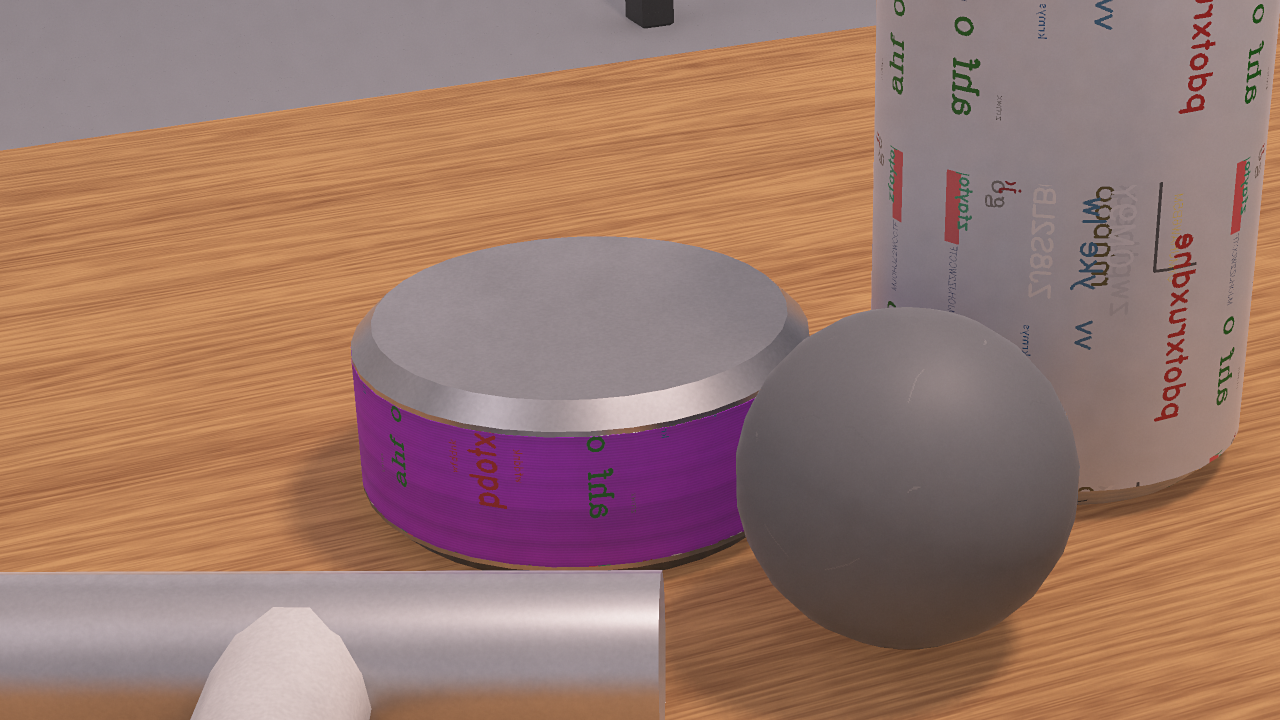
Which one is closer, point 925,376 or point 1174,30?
point 925,376

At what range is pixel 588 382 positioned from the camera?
1.182 feet

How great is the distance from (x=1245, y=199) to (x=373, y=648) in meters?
0.17

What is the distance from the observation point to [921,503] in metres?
0.31

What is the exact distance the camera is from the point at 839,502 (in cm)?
31.7

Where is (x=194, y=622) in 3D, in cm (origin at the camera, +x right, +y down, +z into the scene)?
(-6.6, 3.9, 31.3)

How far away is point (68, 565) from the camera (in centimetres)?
37.9

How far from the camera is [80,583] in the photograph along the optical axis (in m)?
0.32

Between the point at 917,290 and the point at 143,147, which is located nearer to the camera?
the point at 917,290

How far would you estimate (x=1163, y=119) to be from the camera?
353mm

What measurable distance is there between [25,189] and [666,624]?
28.6 cm

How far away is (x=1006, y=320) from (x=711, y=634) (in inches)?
3.03

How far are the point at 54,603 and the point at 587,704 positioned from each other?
0.268 feet

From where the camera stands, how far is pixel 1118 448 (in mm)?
377

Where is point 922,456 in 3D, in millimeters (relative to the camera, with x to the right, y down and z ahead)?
(42, 14, 314)

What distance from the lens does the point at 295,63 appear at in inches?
111.47

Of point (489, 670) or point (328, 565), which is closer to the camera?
point (489, 670)
